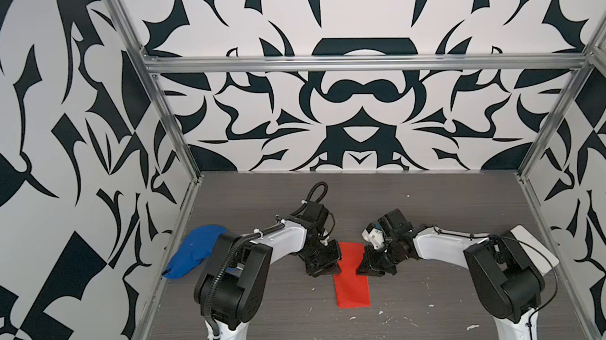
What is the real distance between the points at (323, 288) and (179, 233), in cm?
52.7
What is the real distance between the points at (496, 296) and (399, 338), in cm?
38.1
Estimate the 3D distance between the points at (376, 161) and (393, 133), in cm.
12.8
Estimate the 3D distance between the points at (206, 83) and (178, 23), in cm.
16.5
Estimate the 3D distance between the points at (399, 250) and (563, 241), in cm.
62.6
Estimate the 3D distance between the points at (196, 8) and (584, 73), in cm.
104.8
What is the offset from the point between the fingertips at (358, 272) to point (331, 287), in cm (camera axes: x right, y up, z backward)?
-7.6, -3.4, 3.3
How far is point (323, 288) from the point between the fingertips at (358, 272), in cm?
11.1
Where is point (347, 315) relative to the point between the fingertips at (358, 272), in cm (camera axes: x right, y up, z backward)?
-3.3, -9.9, 7.8
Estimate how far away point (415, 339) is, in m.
0.871
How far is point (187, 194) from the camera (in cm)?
125.4
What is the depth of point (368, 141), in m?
1.187
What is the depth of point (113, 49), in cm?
90.0
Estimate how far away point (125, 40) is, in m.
0.885
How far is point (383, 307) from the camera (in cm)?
92.2
